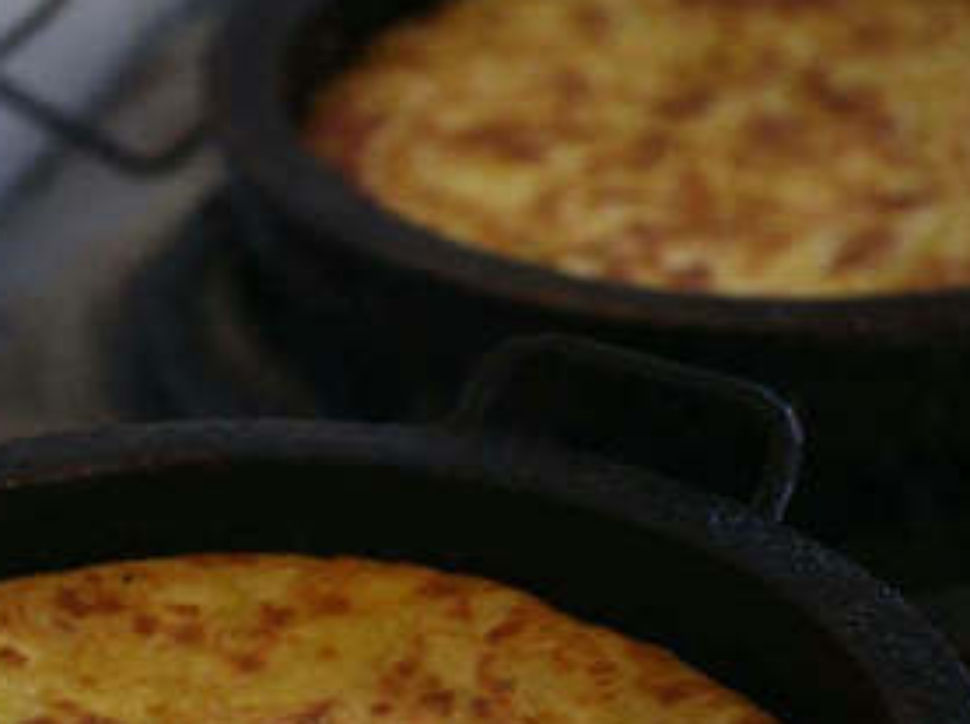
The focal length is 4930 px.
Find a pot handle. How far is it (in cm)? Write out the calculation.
Pixel: (639, 414)
Edges: (474, 372), (800, 456)
Apparent span = sqrt((800 - 474)^2 + (456 - 372)^2) = 337 px
True span ≈ 7.7 cm
Distance = focal length * true span / apparent span = 4930 * 7.7 / 337 = 112.6 cm
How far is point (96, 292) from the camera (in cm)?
132.5
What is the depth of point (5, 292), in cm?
132.7
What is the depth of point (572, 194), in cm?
128.0
